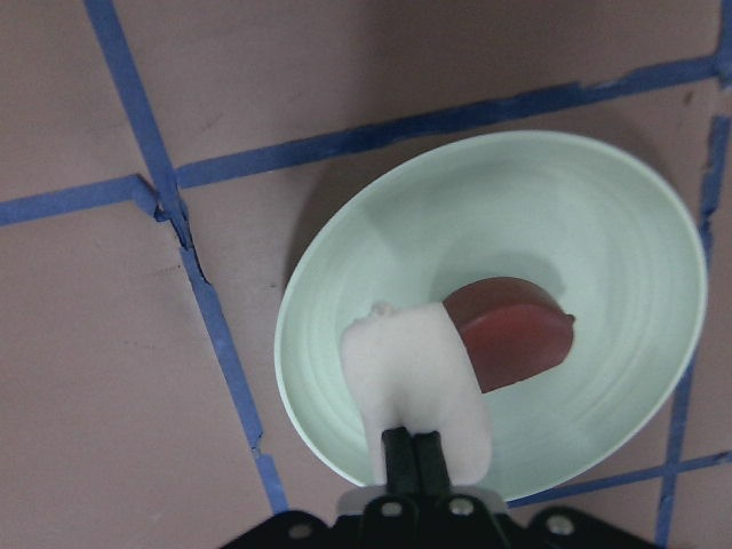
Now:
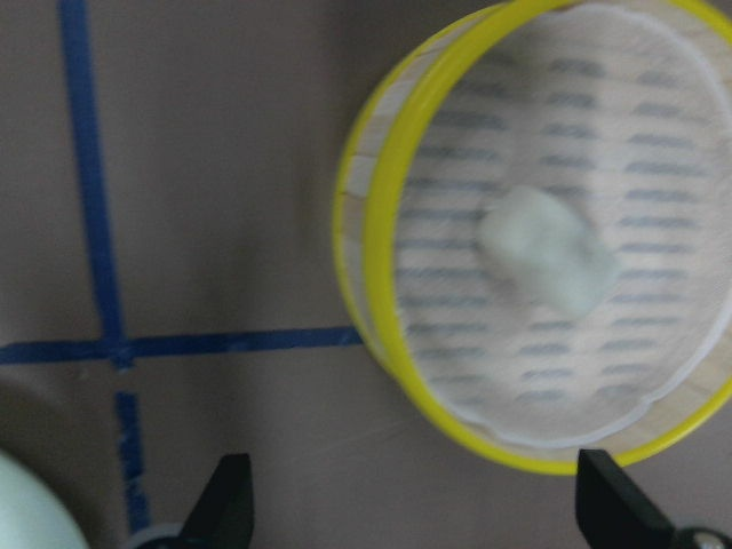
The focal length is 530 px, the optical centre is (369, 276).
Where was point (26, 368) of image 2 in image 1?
[643, 96]
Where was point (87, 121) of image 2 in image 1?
out of view
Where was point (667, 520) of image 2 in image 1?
on the gripper
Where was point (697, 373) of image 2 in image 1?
out of view
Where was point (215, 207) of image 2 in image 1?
out of view
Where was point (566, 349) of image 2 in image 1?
out of view
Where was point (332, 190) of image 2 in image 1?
out of view
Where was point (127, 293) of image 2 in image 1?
out of view
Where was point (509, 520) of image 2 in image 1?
out of view
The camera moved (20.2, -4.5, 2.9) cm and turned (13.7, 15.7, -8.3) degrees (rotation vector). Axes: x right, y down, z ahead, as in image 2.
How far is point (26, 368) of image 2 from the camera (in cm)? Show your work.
Match in image 1: (643, 96)
Lens distortion: small
Without the rotation = (643, 96) rotated by (-13.7, -15.7, 8.3) degrees = (482, 265)
Disparity in x = 482 - 26 = 456 px
Pixels from centre = 482 - 369 = 113 px
Depth = (focal length * move right - pixels from centre * move ahead) / disparity = (530 * 20.2 - 113 * 2.9) / 456 = (10706 - 327.7) / 456 = 10378.3 / 456 = 22.8 cm
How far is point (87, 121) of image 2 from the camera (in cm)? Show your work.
Match in image 1: out of view, so can't triangulate
Depth ~ 21.0 cm
